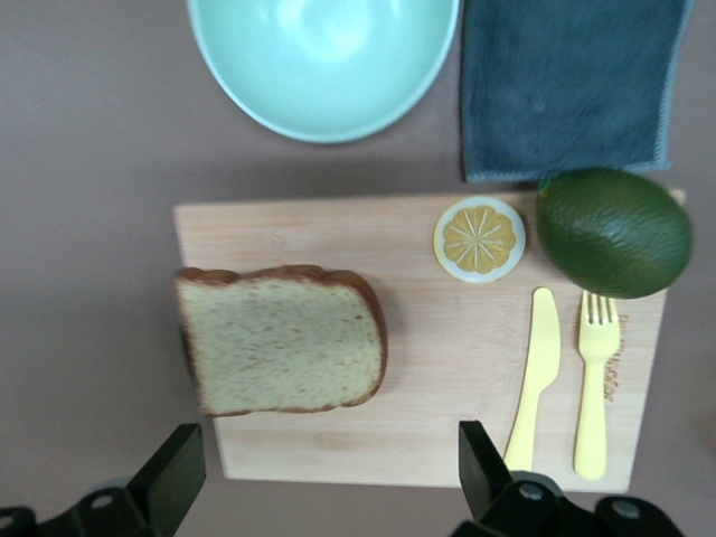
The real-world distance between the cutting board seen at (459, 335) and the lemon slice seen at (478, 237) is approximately 7.3 cm.
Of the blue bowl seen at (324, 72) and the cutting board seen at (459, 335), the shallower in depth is the blue bowl.
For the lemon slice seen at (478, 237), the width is 5.9 cm.
